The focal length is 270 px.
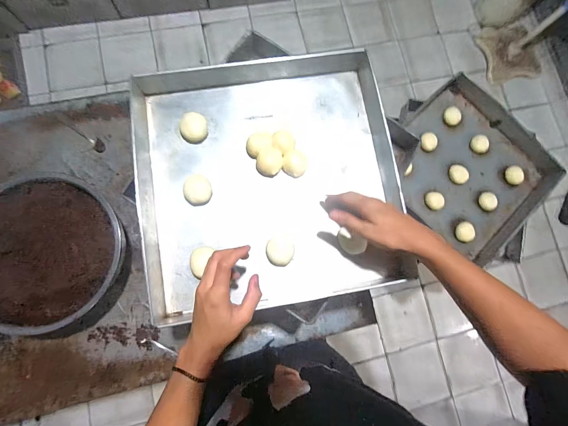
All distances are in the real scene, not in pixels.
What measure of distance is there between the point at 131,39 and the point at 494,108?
1913 millimetres

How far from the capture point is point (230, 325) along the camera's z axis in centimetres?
38.9

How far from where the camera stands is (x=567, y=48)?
1.583 m

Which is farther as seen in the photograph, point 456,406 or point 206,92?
point 456,406

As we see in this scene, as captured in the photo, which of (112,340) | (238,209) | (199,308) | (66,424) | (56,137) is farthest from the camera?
(66,424)

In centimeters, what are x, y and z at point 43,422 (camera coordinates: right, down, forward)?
(-119.0, 103.4, 136.1)

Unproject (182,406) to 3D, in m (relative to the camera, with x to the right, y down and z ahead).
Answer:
(-0.137, 0.260, 0.369)

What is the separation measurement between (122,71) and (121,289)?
1.468 meters

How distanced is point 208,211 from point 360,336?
1.324 meters

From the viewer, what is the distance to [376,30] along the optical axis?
1.693 meters

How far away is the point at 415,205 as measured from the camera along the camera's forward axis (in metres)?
0.846

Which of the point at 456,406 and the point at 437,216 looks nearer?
the point at 437,216

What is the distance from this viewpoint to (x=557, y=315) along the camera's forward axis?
1.540 meters

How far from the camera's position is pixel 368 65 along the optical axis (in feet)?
1.801

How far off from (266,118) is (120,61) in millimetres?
1571

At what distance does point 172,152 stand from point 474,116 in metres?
0.941

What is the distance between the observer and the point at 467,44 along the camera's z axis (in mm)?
1722

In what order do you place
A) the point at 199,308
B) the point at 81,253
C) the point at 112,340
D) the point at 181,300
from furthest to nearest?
the point at 112,340, the point at 81,253, the point at 181,300, the point at 199,308

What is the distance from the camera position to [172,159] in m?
0.548

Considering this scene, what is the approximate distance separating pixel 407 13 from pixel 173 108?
6.965 feet

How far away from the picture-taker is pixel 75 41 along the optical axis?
1.628 metres

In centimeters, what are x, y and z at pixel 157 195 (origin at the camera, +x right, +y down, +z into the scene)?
(-24.3, -3.3, 52.8)

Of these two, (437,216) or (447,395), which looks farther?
(447,395)
